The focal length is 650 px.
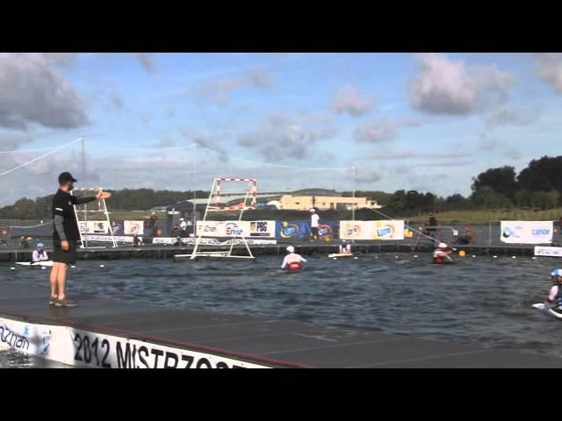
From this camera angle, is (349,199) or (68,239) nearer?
(68,239)

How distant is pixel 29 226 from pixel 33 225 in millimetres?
476

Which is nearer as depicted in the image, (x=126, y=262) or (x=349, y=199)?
(x=126, y=262)

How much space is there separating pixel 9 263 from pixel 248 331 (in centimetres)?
2736

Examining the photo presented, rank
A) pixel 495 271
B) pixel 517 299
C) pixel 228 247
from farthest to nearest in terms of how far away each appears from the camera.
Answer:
1. pixel 228 247
2. pixel 495 271
3. pixel 517 299

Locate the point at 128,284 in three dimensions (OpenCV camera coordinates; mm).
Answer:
(-5591, 2723, 23812)

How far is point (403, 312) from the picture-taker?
17.0 metres

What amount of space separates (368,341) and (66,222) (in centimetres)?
510

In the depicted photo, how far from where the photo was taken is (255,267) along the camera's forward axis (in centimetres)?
3036

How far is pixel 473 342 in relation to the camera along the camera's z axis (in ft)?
42.3

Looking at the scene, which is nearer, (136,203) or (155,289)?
(155,289)

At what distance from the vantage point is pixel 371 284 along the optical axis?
78.7ft

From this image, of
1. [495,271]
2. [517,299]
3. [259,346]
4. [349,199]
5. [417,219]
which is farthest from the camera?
[417,219]

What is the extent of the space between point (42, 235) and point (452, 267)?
24816 millimetres

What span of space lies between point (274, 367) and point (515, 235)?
38752mm

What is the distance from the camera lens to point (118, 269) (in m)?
30.0

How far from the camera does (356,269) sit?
3027 cm

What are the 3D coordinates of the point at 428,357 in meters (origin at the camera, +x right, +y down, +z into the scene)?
(1.61, 1.61, 7.11)

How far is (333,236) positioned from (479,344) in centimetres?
3600

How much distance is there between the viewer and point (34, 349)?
9484 millimetres

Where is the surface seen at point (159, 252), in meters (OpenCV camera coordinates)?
(-7.03, 2.41, 37.53)

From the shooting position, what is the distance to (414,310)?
1730cm

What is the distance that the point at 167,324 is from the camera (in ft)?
30.8
